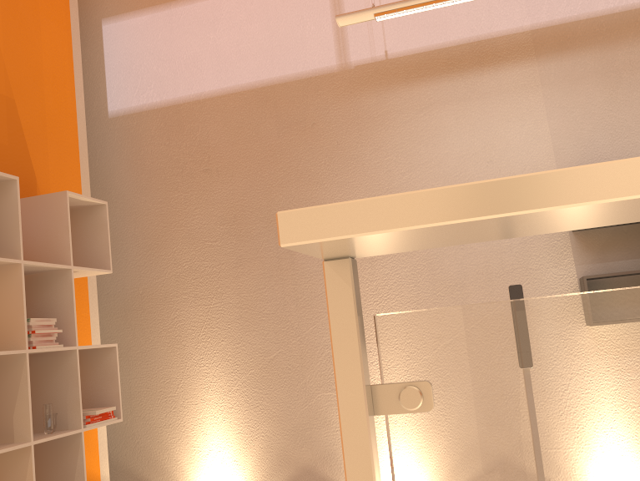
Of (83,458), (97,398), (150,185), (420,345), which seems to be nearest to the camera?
(420,345)

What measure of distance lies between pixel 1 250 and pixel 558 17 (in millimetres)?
3311

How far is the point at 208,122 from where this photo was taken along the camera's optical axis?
488 centimetres

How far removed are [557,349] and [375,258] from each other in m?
3.79

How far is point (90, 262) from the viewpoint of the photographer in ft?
13.3

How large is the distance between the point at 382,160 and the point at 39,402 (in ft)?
7.84

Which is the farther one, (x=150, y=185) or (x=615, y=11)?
(x=150, y=185)

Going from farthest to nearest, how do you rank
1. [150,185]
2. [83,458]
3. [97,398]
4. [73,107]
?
[150,185]
[73,107]
[97,398]
[83,458]

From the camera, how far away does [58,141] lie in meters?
4.39

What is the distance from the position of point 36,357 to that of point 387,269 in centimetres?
205

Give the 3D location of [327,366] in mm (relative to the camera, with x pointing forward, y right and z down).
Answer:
(4517, 45, 767)

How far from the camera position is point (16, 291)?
3257 millimetres

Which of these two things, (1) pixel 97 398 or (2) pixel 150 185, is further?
(2) pixel 150 185

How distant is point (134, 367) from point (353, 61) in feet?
8.00

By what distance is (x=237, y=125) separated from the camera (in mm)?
4826

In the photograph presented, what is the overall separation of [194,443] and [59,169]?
6.24 ft

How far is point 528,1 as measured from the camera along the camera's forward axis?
14.5 ft

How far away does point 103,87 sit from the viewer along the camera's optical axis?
511cm

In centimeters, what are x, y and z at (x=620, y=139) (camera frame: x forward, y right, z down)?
(423, 168, -56)

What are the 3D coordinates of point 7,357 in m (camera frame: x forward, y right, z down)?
(3.23, -1.39, 0.52)

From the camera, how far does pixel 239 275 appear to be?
186 inches

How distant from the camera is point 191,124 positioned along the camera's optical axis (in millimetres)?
4913

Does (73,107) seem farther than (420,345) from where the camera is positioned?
Yes
